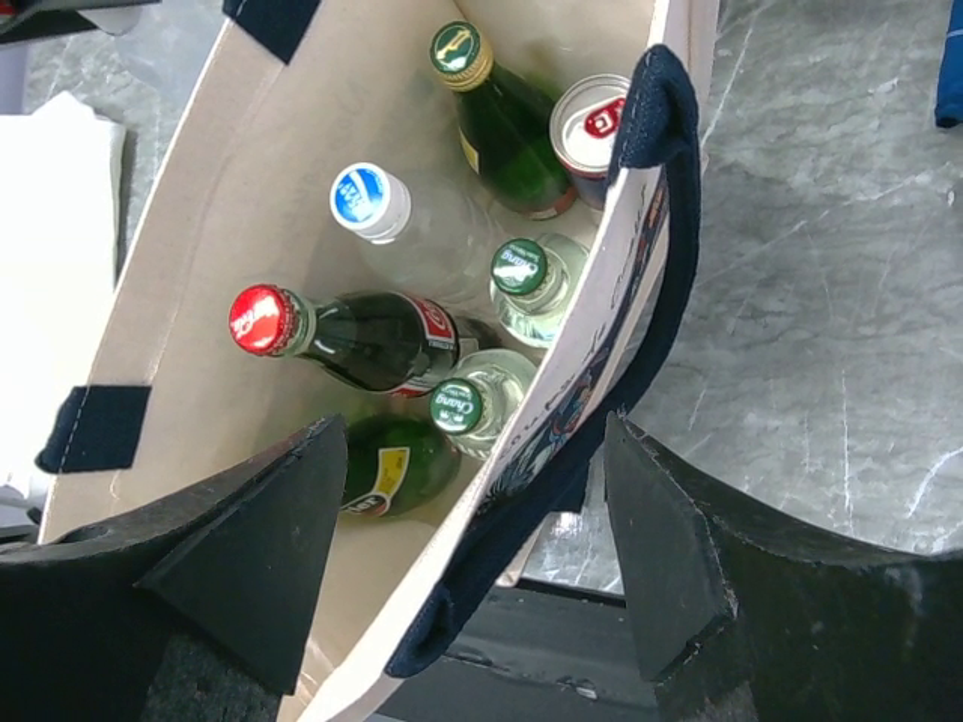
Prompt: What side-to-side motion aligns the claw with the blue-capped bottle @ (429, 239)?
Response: left: 2.7 centimeters

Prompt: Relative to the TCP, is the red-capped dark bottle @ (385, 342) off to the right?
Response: no

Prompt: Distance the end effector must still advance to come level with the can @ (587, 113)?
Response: 21.2 centimeters

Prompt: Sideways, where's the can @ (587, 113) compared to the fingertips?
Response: right: 5.3 centimeters

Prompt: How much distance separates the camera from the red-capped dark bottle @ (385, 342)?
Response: 29.1 centimeters

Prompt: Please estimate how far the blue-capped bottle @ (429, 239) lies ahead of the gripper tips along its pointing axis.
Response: 14.9 centimeters

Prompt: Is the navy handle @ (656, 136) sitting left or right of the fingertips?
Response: right

